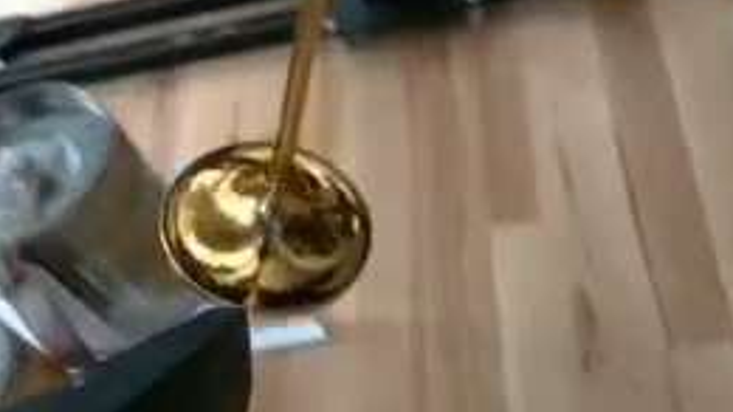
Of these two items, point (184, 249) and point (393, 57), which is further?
point (393, 57)

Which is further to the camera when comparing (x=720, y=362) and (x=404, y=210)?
(x=404, y=210)

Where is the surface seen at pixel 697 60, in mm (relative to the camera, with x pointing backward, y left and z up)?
(-603, -228, 100)

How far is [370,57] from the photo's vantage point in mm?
698

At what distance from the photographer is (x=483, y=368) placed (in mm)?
522

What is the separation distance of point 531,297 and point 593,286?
3.8cm

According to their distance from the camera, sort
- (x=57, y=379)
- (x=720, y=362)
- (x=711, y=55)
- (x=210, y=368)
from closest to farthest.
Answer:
(x=210, y=368)
(x=57, y=379)
(x=720, y=362)
(x=711, y=55)

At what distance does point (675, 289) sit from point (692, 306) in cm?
1.5

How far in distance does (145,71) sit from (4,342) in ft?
1.562

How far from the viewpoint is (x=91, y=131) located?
0.364 m

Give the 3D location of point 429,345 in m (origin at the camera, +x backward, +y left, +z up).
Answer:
(-0.542, -0.039, -0.083)

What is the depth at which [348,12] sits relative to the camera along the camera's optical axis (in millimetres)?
706

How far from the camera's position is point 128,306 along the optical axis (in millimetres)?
385

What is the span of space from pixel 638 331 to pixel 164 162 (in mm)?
370

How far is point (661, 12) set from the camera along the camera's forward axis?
2.097 feet

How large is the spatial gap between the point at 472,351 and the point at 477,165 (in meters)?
0.138

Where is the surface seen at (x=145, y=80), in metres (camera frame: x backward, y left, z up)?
(-0.754, 0.171, 0.099)

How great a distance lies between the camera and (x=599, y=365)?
50.1cm

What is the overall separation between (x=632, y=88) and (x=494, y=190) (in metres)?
0.121

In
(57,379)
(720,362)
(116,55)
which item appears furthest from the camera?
(116,55)

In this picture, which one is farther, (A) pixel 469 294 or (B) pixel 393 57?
(B) pixel 393 57

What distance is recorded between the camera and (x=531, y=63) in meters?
0.646

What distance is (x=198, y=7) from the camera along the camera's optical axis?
2.529 ft
